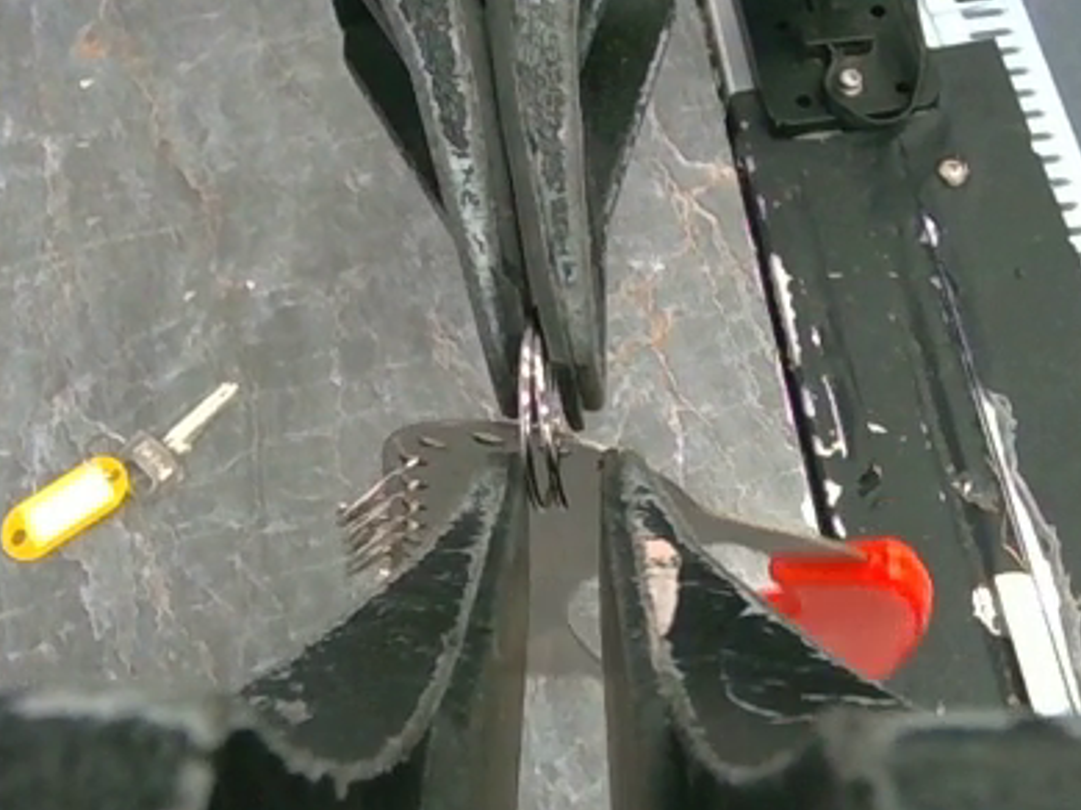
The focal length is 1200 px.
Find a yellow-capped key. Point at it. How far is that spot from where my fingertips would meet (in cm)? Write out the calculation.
Where the fingertips would meet: pixel (560, 479), depth ≈ 14.9 cm
Yellow-capped key: pixel (87, 492), depth ≈ 42.0 cm
Ahead = object depth − fingertip depth = 42.0 − 14.9 = 27.1 cm
Right of the fingertips ≈ -17.0 cm
Down from the fingertips ≈ 3.9 cm
Straight-line distance = √(ahead² + right² + down²) = √(27.1² + (-17.0)² + 3.9²) = 32.2 cm
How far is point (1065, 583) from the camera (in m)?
0.386
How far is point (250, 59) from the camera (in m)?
0.514
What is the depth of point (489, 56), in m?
0.132
